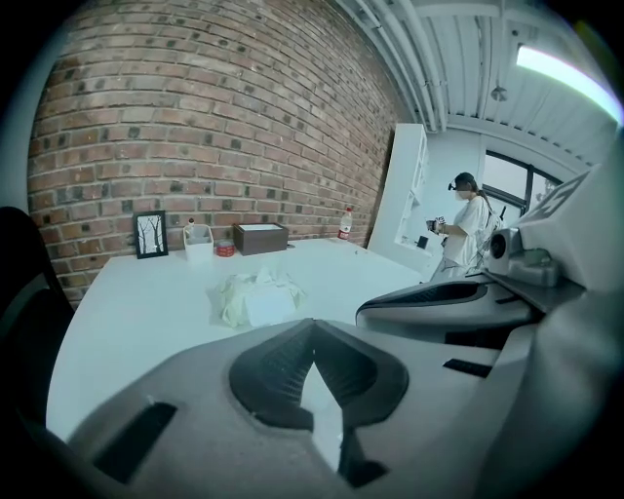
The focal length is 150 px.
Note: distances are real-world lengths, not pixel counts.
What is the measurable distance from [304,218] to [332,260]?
313mm

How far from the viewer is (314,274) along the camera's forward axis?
49.1 cm

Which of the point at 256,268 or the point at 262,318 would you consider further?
the point at 256,268

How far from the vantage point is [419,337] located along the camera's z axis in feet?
0.20

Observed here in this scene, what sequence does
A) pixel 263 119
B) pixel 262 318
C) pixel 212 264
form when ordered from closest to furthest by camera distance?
1. pixel 262 318
2. pixel 212 264
3. pixel 263 119

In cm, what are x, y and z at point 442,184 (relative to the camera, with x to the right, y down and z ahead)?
(192.7, -93.6, 166.1)

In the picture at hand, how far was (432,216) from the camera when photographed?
1809 mm

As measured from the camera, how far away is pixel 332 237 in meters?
1.07

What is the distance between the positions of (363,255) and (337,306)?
0.47 meters

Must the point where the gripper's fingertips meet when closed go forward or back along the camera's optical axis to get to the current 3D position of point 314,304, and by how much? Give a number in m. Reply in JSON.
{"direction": "forward", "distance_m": 0.240}

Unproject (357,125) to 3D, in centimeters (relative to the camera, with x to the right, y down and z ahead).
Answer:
(30.6, -82.7, 80.1)

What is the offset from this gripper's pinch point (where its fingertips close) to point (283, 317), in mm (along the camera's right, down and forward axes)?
(-62, 78, 150)

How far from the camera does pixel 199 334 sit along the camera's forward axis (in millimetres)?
199

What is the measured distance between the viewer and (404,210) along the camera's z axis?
3.786ft

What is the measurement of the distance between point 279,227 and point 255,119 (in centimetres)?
46.2

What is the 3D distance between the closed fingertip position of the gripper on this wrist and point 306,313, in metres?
0.23

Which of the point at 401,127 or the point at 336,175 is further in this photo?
the point at 401,127

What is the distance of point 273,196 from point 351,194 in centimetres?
63.4

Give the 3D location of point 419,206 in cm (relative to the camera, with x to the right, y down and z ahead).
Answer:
(159.8, -61.9, 186.0)

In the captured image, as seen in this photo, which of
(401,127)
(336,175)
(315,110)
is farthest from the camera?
(401,127)

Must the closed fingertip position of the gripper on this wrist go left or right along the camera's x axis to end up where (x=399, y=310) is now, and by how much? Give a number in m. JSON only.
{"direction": "right", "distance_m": 0.044}

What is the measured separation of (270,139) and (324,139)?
322 mm

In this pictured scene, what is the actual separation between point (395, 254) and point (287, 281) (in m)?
1.26

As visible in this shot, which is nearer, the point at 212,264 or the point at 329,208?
the point at 212,264

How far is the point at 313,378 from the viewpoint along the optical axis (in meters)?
0.18

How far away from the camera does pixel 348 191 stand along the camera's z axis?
0.99 metres

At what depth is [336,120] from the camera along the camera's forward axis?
68.5 cm
